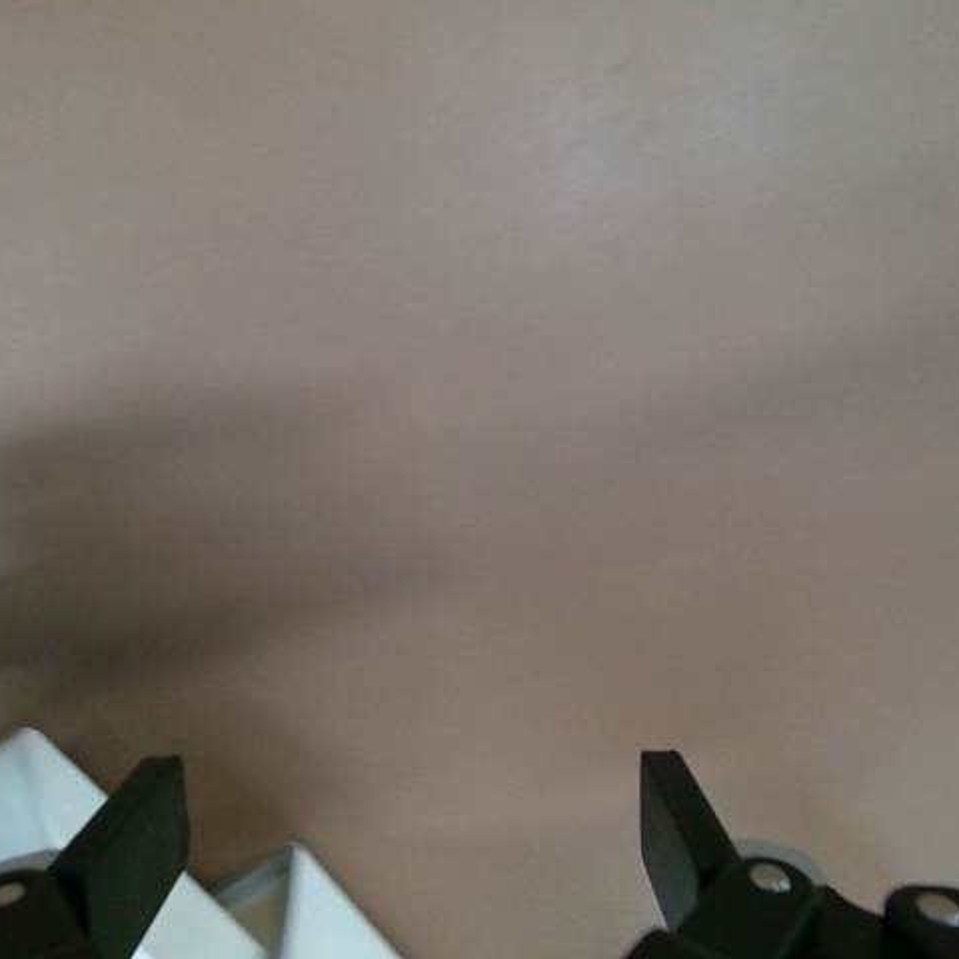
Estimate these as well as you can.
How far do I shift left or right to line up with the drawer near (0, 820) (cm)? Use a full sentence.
The sideways correction needed to align the end effector with the drawer near (0, 820) is 24.9 cm left.
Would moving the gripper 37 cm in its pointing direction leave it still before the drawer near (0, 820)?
No
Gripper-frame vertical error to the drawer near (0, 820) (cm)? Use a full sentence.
In gripper coordinates, the vertical delta from the gripper's pointing axis to the drawer near (0, 820) is 16.2 cm down.
